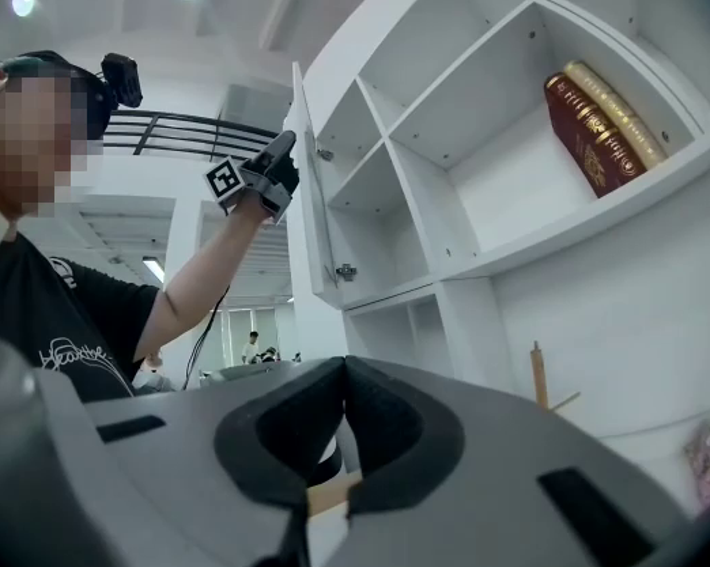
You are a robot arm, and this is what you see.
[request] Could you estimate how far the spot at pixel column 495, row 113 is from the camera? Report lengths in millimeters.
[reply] Approx. 310 mm.
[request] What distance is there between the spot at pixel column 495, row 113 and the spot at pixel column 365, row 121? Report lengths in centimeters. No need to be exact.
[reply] Approx. 46 cm.
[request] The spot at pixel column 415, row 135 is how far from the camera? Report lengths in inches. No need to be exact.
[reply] Approx. 15 in.
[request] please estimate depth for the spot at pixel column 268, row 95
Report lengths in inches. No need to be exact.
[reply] Approx. 94 in.
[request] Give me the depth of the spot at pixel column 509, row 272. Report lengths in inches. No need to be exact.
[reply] Approx. 16 in.
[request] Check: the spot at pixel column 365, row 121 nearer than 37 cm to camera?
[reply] Nope.
